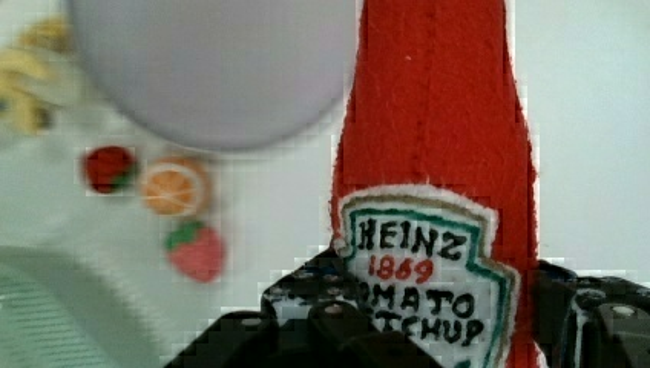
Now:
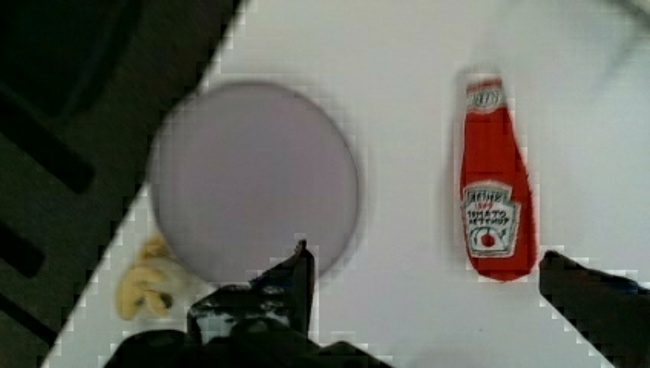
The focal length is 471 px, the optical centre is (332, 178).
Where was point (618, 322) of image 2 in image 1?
on the gripper
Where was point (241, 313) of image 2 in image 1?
on the gripper
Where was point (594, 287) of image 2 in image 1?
on the gripper
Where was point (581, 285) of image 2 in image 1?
on the gripper
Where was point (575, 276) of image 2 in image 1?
on the gripper
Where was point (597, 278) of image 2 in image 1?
on the gripper
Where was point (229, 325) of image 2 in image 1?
on the gripper
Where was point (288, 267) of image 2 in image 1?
on the gripper
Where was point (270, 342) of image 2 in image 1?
on the gripper
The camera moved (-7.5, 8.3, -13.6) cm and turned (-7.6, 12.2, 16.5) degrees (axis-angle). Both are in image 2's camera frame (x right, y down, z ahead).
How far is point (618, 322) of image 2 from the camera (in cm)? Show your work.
Same point in image 1: it moves with the camera, so can't triangulate
Depth ≈ 12.6 cm
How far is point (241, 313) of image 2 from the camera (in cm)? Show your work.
Same point in image 1: it moves with the camera, so can't triangulate
Depth ≈ 11.2 cm
